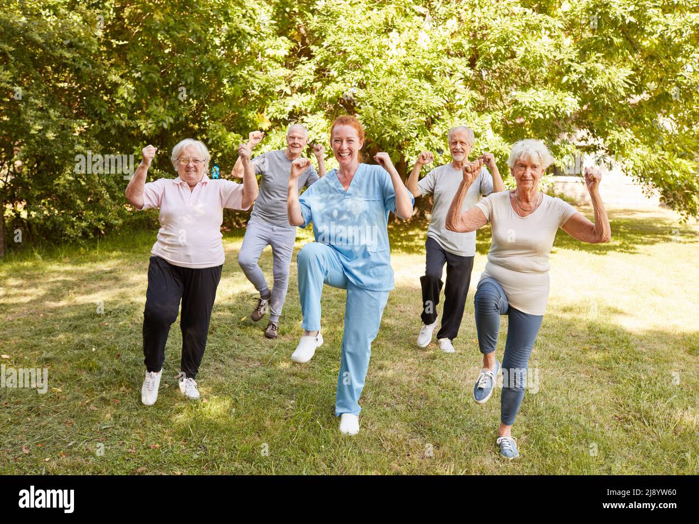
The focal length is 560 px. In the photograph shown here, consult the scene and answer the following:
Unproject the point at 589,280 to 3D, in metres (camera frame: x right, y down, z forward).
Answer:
(4.41, 0.34, 10.34)

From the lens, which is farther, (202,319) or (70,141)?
(70,141)

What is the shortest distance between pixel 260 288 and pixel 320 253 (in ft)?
10.5

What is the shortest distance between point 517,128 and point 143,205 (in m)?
10.3

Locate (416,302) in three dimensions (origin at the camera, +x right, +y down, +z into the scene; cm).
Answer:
(101, 61, 845)

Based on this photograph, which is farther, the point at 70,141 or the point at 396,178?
the point at 70,141

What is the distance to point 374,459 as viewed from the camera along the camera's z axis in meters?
3.86

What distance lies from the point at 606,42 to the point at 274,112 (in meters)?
7.80

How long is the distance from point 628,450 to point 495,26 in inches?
392

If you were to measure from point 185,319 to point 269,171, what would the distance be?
2272 millimetres

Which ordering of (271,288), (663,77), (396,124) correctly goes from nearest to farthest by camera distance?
1. (271,288)
2. (396,124)
3. (663,77)

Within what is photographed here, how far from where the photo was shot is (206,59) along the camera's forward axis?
1125cm

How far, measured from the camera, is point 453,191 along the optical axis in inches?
232

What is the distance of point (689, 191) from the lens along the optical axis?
14.5 metres

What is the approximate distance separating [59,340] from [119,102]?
6.36m

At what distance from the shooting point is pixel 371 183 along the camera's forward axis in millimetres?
4028

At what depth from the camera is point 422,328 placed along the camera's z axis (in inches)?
254

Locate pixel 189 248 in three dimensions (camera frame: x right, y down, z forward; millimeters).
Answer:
(-1244, -105, 4375)

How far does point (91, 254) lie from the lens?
11248mm

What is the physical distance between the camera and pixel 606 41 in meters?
13.0

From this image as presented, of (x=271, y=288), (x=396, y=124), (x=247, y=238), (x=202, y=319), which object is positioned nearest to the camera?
(x=202, y=319)

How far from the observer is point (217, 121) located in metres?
12.6

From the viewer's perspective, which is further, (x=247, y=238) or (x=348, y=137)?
(x=247, y=238)
